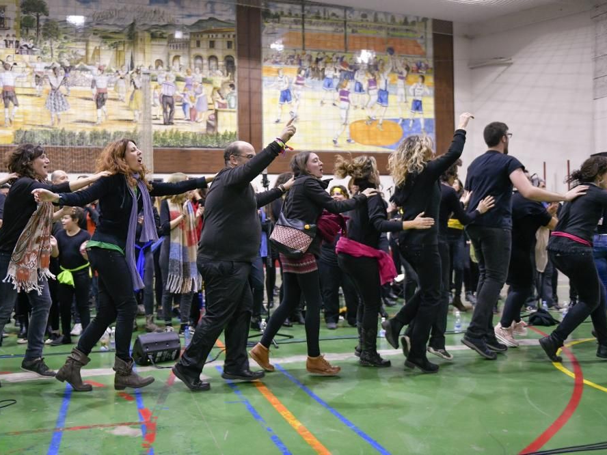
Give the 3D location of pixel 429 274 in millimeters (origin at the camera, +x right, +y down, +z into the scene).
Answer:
(1001, 377, 4716)

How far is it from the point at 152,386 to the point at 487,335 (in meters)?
3.09

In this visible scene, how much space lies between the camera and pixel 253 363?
17.3 ft

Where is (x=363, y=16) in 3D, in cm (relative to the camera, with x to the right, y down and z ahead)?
(155, -546, 1533)

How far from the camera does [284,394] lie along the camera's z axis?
4264 mm

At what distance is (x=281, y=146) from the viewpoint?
404 cm

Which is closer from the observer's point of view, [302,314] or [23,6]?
[302,314]

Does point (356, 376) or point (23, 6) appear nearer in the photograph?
point (356, 376)

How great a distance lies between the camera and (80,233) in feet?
21.1

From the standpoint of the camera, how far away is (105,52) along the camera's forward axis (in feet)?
42.2

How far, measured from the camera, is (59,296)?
247 inches

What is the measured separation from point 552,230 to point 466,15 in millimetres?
12220

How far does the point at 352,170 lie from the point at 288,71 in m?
10.7

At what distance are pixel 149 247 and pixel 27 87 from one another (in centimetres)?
745

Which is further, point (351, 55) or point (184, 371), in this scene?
point (351, 55)

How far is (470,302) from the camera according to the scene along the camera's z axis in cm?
909

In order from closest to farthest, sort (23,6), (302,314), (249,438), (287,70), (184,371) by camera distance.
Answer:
(249,438) → (184,371) → (302,314) → (23,6) → (287,70)

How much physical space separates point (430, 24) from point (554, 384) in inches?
539

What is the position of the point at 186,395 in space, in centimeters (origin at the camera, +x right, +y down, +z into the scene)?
(-84, 121, 421)

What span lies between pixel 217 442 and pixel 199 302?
3882 millimetres

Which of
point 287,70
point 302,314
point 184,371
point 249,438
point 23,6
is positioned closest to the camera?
point 249,438

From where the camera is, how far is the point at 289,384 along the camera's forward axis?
453 centimetres

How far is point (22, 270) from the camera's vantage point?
4474mm
